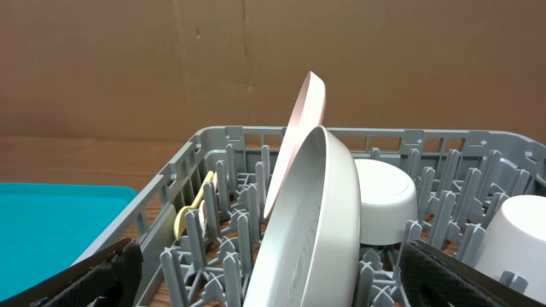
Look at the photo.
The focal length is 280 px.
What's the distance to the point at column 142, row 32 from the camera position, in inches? About 23.1 in from the camera.
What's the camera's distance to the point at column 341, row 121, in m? It's roughly 0.601 m from the lens.
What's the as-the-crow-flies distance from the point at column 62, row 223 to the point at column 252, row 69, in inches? 16.8 in
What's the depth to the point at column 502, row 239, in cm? 22.4 cm.
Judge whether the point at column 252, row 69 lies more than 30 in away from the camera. no
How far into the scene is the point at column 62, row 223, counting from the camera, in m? About 0.394 m from the camera.
